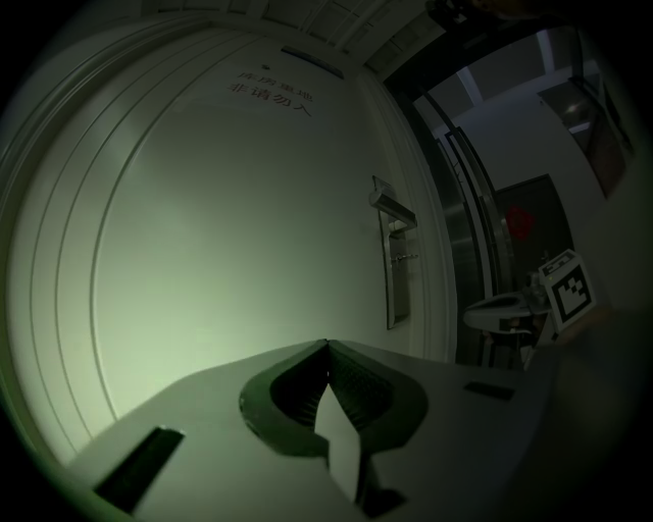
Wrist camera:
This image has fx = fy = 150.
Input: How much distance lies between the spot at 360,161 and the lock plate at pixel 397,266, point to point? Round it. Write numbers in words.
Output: Twenty-six centimetres
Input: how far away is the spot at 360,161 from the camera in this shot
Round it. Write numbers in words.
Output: Thirty-two centimetres
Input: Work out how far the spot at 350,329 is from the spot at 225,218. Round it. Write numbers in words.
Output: Twenty-three centimetres
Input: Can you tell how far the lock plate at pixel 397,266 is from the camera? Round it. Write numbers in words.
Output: Thirty centimetres
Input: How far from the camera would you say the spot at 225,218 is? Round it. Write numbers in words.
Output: Sixteen centimetres
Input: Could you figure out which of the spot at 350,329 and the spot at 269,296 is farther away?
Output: The spot at 350,329
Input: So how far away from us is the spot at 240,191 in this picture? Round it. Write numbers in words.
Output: Seventeen centimetres
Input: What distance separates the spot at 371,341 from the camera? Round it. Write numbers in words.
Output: Twenty-four centimetres
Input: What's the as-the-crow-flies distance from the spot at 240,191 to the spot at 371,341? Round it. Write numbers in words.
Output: Thirty centimetres
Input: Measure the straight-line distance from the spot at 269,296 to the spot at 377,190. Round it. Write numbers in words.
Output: Thirty-one centimetres
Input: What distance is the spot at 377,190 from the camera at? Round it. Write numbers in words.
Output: Thirty-two centimetres
